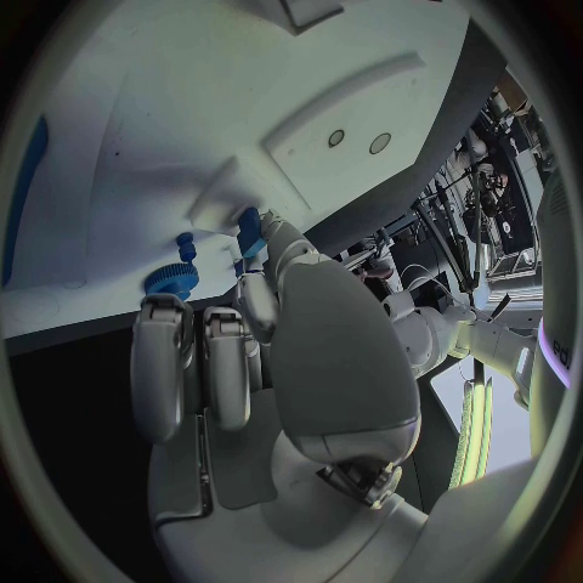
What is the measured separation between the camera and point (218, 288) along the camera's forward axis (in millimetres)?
272

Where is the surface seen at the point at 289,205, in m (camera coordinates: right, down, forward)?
(0.003, -0.064, 0.144)

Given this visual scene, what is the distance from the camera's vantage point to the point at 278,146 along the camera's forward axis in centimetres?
7.9

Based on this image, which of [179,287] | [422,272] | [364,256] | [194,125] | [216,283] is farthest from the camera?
[364,256]

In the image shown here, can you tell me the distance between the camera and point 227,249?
17.2 cm

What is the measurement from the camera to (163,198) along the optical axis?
2.92 inches

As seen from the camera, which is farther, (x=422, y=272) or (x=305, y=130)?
(x=422, y=272)

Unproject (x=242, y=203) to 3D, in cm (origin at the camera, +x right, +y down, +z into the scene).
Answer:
(-3.1, -5.0, 10.7)

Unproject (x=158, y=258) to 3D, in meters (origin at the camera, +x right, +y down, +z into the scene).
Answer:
(-0.110, -0.023, 0.114)

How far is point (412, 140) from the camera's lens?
0.351 ft

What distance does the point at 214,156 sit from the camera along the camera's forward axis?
7.2 centimetres

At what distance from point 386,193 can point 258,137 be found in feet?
0.881

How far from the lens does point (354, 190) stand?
16.8 cm

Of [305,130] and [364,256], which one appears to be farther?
[364,256]

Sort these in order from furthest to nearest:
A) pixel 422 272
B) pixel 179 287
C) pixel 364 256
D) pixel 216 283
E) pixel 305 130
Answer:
pixel 364 256
pixel 422 272
pixel 216 283
pixel 179 287
pixel 305 130

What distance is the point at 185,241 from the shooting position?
111mm

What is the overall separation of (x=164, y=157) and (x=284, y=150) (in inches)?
2.55

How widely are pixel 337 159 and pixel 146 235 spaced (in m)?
0.144

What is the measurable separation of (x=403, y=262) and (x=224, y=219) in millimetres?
1422

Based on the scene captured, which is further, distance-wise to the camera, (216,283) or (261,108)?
(216,283)

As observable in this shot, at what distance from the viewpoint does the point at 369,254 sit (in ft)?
4.628

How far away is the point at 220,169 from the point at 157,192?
3.8cm
